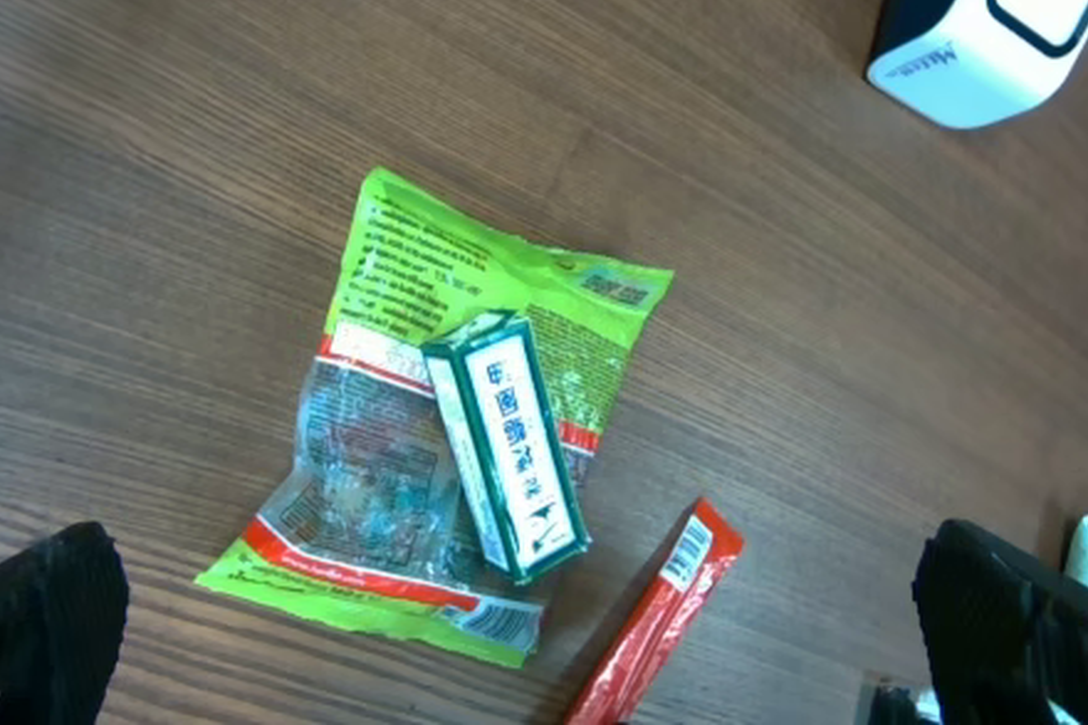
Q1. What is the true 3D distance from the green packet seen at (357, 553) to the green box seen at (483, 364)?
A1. roughly 7.9 cm

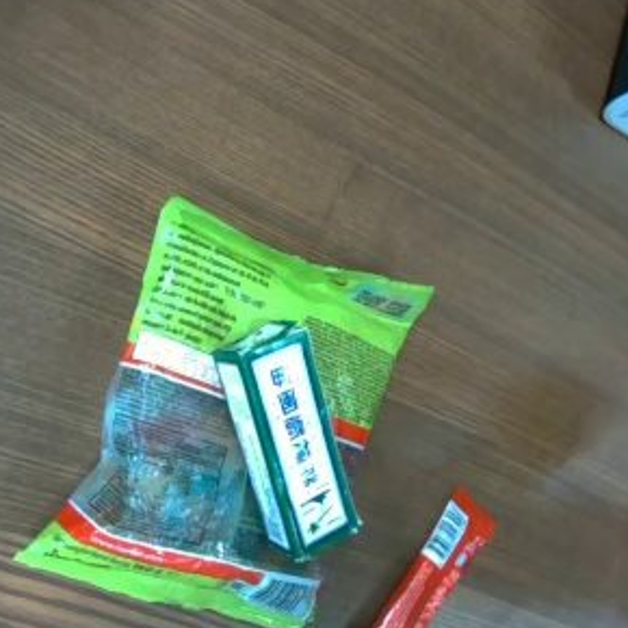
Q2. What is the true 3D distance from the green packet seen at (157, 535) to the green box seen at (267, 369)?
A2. roughly 8.0 cm

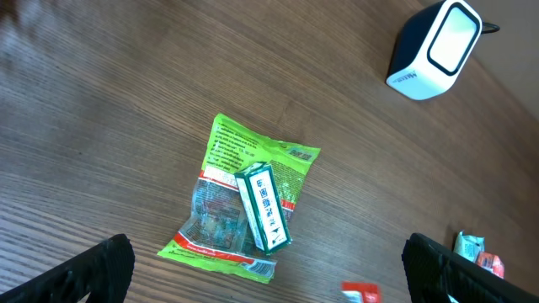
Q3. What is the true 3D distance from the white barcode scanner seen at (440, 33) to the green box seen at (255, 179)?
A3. roughly 32.7 cm

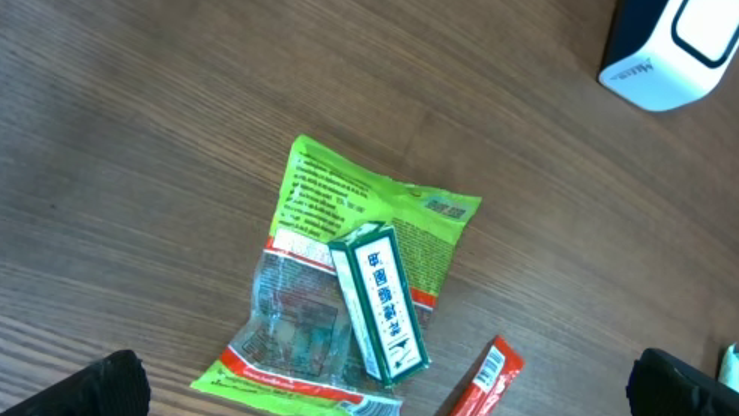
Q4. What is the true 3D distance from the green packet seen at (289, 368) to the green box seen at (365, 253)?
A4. roughly 8.0 cm

